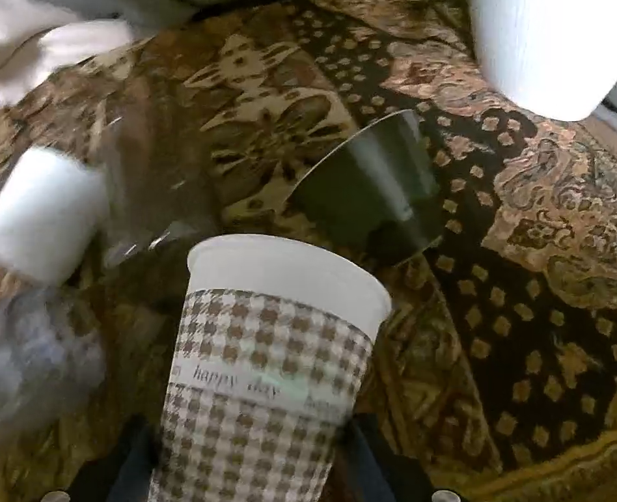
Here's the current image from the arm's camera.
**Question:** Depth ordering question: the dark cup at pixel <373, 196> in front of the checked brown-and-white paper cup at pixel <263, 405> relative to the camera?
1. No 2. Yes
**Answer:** 1

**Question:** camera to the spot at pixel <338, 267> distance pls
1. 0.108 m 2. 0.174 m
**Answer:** 1

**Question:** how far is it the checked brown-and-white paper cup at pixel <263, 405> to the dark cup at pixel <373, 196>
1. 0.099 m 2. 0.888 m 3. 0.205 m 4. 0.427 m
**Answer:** 1

